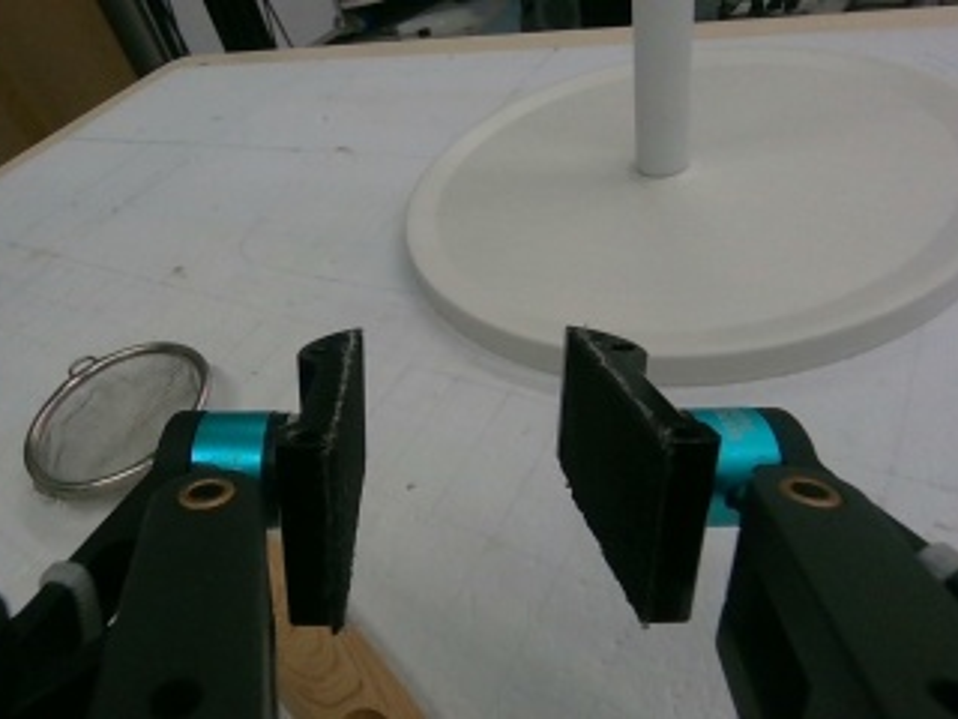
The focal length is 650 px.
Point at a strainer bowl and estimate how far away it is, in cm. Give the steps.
Location: (115, 411)
Edges: (46, 490), (173, 343)
Apparent size = sqrt((173 - 46)^2 + (490 - 343)^2) = 194 px
True size ≈ 7.1 cm
Distance from the camera = focal length * true size / apparent size = 650 * 7.1 / 194 = 23.8 cm
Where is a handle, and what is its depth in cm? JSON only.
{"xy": [339, 675], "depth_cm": 14.8}
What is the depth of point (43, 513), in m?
0.23
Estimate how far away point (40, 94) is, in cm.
170.1
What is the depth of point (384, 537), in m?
0.18
